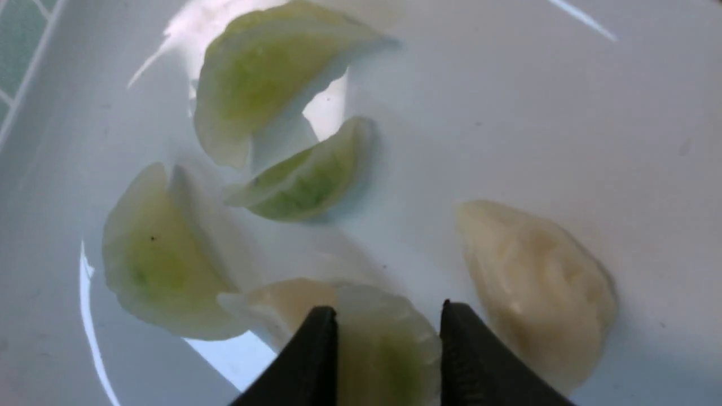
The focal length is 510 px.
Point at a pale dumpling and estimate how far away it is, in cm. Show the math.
Location: (542, 283)
Opposite edges: (457, 212), (601, 352)
Span in the image = sqrt((601 - 457)^2 + (352 - 212)^2) = 201 px
Actual span ≈ 5.2 cm
Depth = focal length * actual span / span in the image = 510 * 5.2 / 201 = 13.2 cm
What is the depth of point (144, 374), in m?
0.184
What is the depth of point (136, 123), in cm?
17.8
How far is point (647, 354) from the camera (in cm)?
13.7
